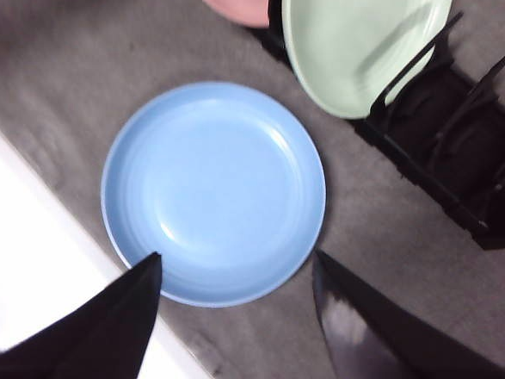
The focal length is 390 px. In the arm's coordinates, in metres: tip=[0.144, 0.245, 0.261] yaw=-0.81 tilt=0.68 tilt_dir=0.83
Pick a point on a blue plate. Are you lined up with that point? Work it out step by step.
Blue plate: pixel (213, 184)
Where the gripper would land if lowered straight down: (249, 284)
Offset right in the image ≈ -0.035 m
Offset up in the image ≈ 0.090 m
Image right, in the arm's axes = (cos(yaw), sin(yaw)) = (cos(-0.81), sin(-0.81)) = (0.689, -0.724)
Image up, in the arm's axes = (-sin(yaw), cos(yaw)) = (0.724, 0.689)
Move = offset right * image right + offset up * image up = -0.035 * (0.689, -0.724) + 0.090 * (0.724, 0.689) = (0.041, 0.087) m
Goal = tip + move = (0.144, 0.245) + (0.041, 0.087) = (0.185, 0.332) m
Length of the move = sqrt(0.041^2 + 0.087^2) = 0.096 m
Lined up (within 0.02 m)? 0.096 >= 0.02, so no
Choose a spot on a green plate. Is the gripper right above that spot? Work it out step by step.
Green plate: pixel (359, 21)
Where the gripper would land if lowered straight down: (249, 284)
Offset right in the image ≈ 0.100 m
Offset up in the image ≈ 0.232 m
Image right, in the arm's axes = (cos(yaw), sin(yaw)) = (cos(-0.81), sin(-0.81)) = (0.689, -0.724)
Image up, in the arm's axes = (-sin(yaw), cos(yaw)) = (0.724, 0.689)
Move = offset right * image right + offset up * image up = 0.100 * (0.689, -0.724) + 0.232 * (0.724, 0.689) = (0.237, 0.087) m
Goal = tip + move = (0.144, 0.245) + (0.237, 0.087) = (0.381, 0.332) m
Length of the move = sqrt(0.237^2 + 0.087^2) = 0.252 m
Lined up (within 0.02 m)? 0.252 >= 0.02, so no
